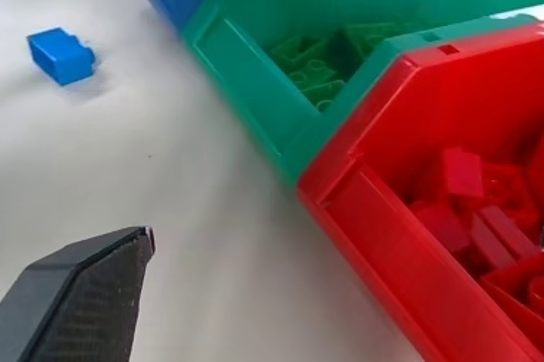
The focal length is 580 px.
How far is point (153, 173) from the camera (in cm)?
26.3
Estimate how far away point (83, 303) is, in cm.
7.4
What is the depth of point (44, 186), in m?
0.251
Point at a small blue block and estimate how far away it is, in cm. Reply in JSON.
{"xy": [58, 53], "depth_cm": 29.8}
